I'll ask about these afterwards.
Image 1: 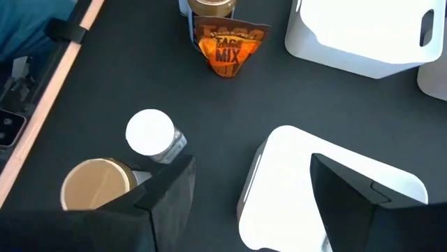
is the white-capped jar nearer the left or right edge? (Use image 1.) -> left
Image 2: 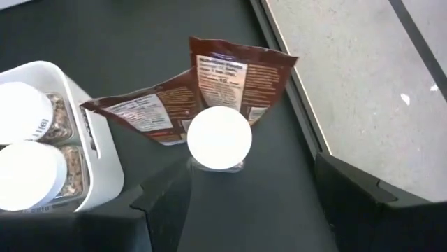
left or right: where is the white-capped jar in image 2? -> left
